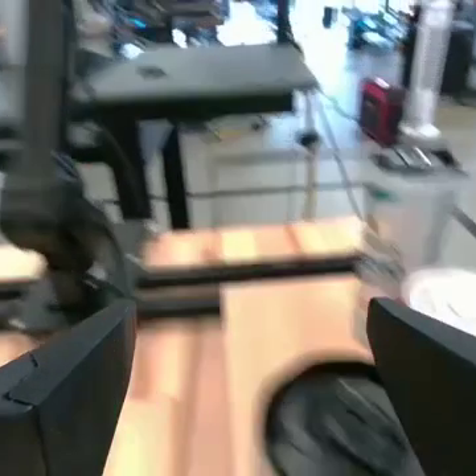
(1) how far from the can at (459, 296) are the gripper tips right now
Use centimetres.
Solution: 15.7
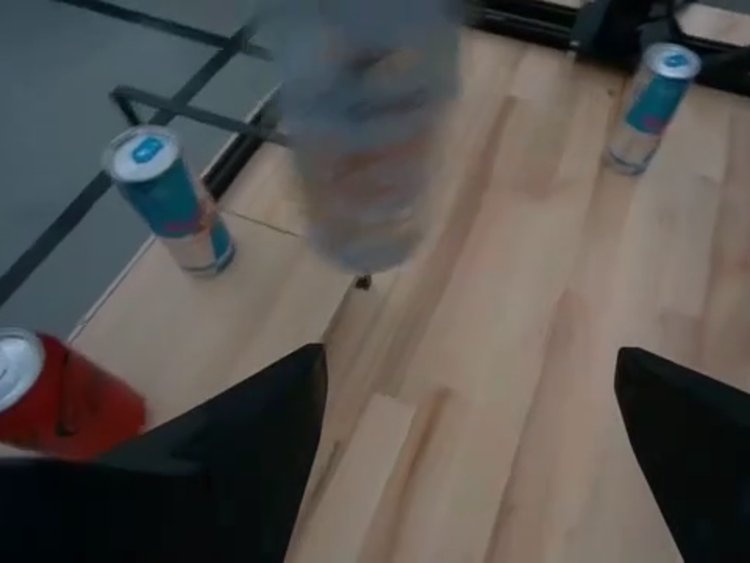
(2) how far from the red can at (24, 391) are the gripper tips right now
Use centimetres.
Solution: 30.1
